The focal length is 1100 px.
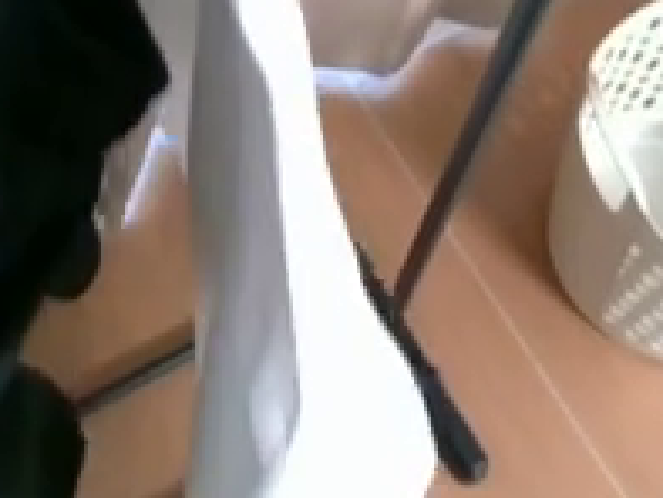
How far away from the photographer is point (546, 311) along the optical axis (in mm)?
1359

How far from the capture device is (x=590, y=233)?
1198 millimetres

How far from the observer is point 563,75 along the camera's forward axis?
1.492m

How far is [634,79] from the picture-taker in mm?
1280

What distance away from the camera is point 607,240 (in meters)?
1.168

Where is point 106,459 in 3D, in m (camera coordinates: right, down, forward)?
(-0.257, 0.238, 1.245)

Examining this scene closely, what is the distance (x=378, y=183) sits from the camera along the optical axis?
1.401 metres

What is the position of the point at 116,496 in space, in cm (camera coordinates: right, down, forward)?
(-24.4, 27.9, 124.1)

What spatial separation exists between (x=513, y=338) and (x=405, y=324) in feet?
0.430

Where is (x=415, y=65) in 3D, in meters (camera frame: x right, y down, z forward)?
(0.112, -0.247, 1.457)

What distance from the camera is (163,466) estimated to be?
1248 mm

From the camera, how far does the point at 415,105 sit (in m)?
1.439

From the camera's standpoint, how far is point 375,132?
142.3 cm
